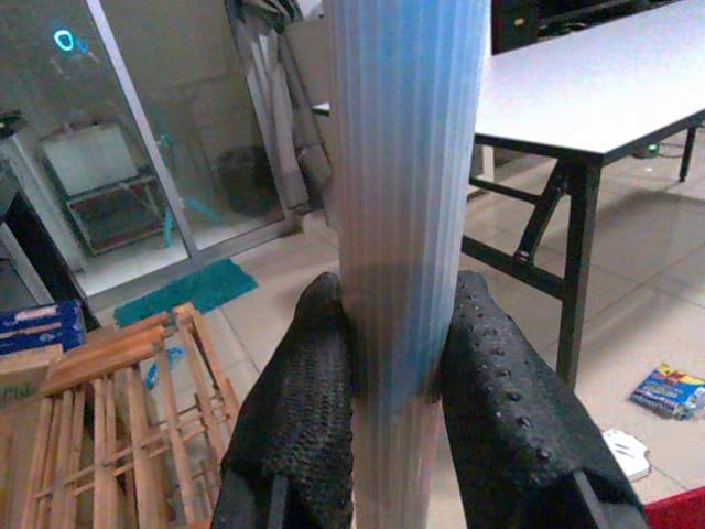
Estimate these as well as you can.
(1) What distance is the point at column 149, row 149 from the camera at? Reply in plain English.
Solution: That's 1554 mm.
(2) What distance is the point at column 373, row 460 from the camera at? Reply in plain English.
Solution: That's 98 mm.
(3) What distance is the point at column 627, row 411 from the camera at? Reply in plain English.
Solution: That's 963 mm.
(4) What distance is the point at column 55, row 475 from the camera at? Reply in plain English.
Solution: That's 542 mm.
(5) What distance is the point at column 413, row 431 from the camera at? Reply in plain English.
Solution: That's 90 mm.
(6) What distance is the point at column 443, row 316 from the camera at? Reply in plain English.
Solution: That's 74 mm.
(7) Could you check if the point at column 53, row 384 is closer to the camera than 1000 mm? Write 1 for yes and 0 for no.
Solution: 1
